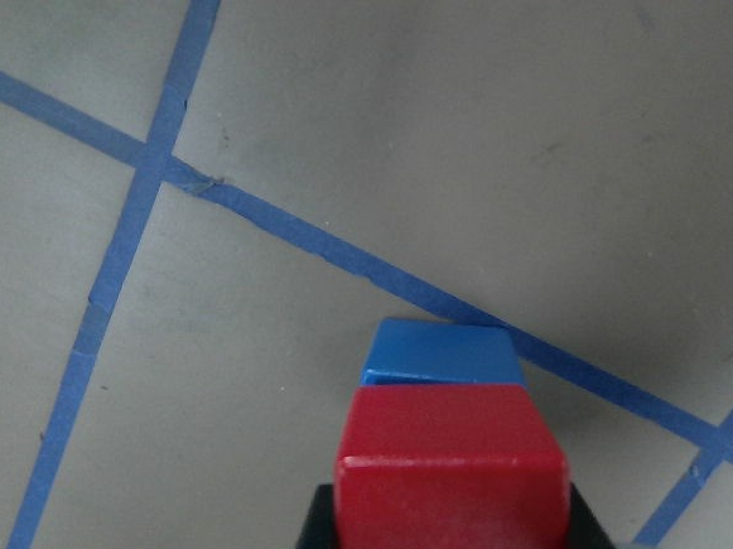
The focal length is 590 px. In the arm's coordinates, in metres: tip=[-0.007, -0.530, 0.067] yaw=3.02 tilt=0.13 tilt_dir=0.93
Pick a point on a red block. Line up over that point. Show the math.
Red block: at (452, 472)
Going straight down, the gripper lands at: (443, 514)
Gap right in the image ≈ 0.002 m
Gap up in the image ≈ 0.026 m
Image right, in the arm's axes = (cos(yaw), sin(yaw)) = (cos(3.02), sin(3.02)) = (-0.993, 0.121)
Image up, in the arm's axes = (-sin(yaw), cos(yaw)) = (-0.121, -0.993)
Move = gap right × image right + gap up × image up = 0.002 × (-0.993, 0.121) + 0.026 × (-0.121, -0.993) = (-0.005, -0.026) m
New position = tip + move = (-0.007, -0.530) + (-0.005, -0.026) = (-0.012, -0.556) m
Distance to move = √((-0.005)² + (-0.026)²) = 0.026 m
Lined up before moving (within 0.02 m)? 0.026 ≥ 0.02, so no
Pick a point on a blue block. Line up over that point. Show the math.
Blue block: at (413, 352)
Going straight down, the gripper lands at: (443, 514)
Gap right in the image ≈ -0.009 m
Gap up in the image ≈ 0.034 m
Image right, in the arm's axes = (cos(yaw), sin(yaw)) = (cos(3.02), sin(3.02)) = (-0.993, 0.121)
Image up, in the arm's axes = (-sin(yaw), cos(yaw)) = (-0.121, -0.993)
Move = gap right × image right + gap up × image up = -0.009 × (-0.993, 0.121) + 0.034 × (-0.121, -0.993) = (0.005, -0.035) m
New position = tip + move = (-0.007, -0.530) + (0.005, -0.035) = (-0.002, -0.565) m
Distance to move = √(0.005² + (-0.035)²) = 0.035 m
Lined up before moving (within 0.02 m)? 0.035 ≥ 0.02, so no
